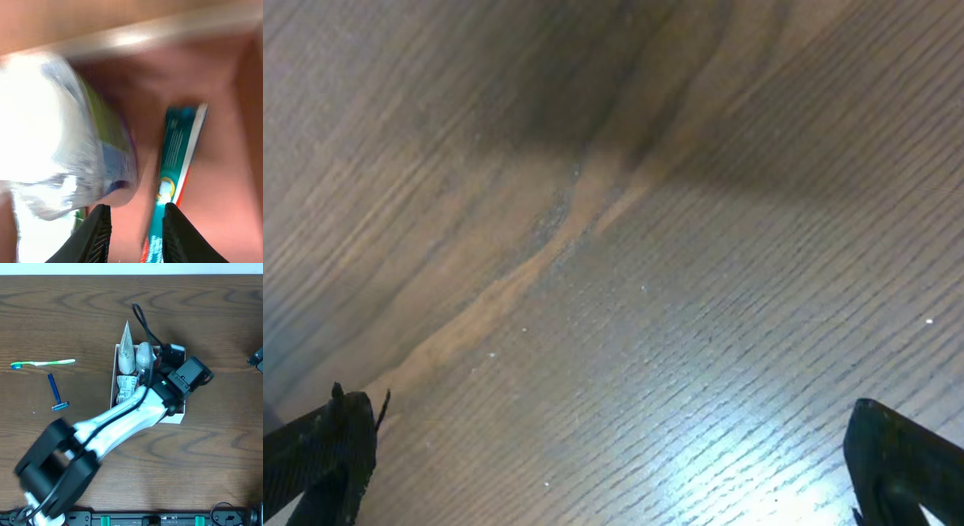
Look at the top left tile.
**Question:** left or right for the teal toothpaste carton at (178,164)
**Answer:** right

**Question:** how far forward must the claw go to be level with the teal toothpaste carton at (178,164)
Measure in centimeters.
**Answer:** 7.9 cm

